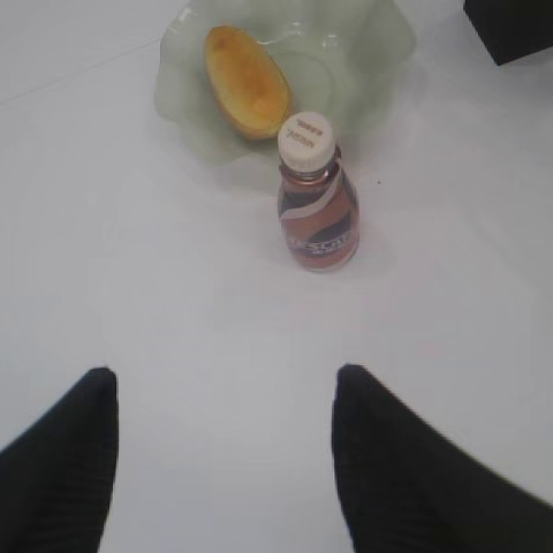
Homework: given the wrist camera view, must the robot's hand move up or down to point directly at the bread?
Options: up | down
up

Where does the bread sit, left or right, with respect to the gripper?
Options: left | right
right

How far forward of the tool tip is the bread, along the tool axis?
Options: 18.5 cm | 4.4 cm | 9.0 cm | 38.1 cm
38.1 cm

